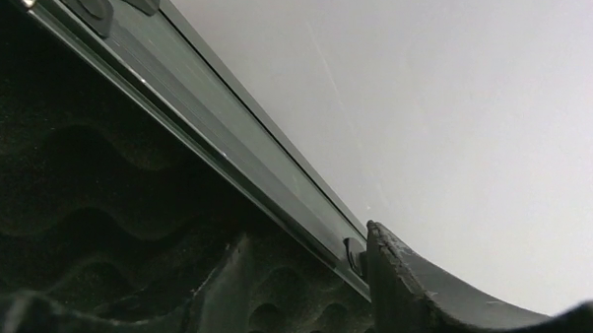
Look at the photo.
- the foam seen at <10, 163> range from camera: 10.6 cm
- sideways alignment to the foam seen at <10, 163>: left by 7.5 cm
